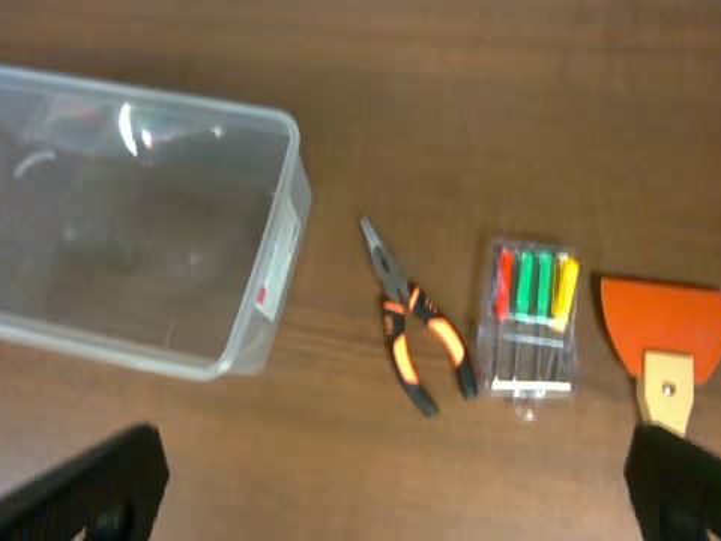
The depth of pixel <208, 346> is 0.403 m.
Measured from the camera, pixel <467, 481> is 0.350 m away.
The camera depth at pixel <209, 507> is 0.368 m.
From where the picture was taken, pixel <588, 45> is about 0.445 m away.
From where the picture was taken, pixel <156, 259> is about 0.432 m away.
